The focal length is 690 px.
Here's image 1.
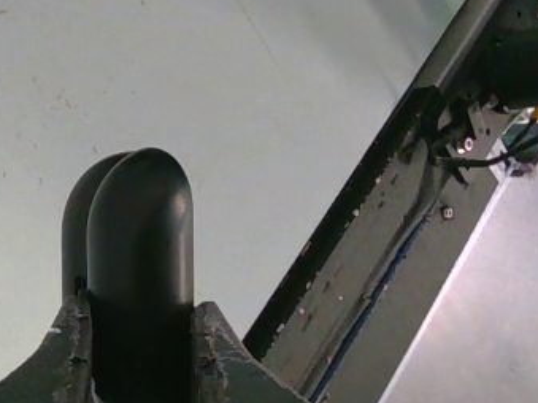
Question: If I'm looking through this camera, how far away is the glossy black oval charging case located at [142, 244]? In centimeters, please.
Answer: 13.4

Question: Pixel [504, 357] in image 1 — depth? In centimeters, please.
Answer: 64.9

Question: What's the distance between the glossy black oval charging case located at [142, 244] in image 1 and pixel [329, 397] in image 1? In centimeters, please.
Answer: 38.5

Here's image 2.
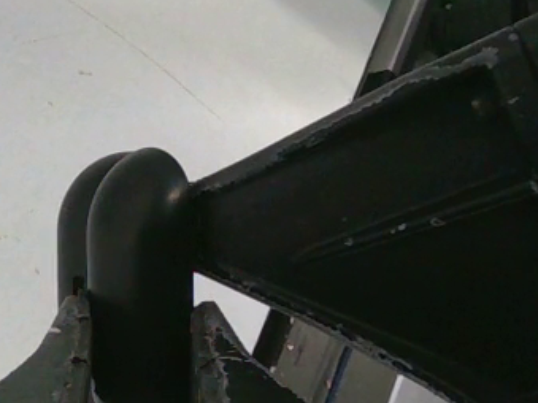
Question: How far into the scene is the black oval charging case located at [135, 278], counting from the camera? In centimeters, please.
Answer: 13.3

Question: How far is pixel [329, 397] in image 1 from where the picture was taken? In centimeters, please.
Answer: 49.0

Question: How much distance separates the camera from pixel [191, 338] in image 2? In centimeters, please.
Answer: 13.3

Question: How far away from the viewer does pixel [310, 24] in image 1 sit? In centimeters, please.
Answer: 46.9

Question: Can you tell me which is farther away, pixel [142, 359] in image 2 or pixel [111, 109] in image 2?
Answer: pixel [111, 109] in image 2

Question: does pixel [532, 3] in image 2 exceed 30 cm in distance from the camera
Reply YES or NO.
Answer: YES

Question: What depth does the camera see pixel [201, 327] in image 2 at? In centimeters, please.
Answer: 12.4

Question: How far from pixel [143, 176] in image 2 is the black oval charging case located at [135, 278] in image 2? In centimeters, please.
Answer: 2.1

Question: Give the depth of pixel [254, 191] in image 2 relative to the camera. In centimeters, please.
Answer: 13.6

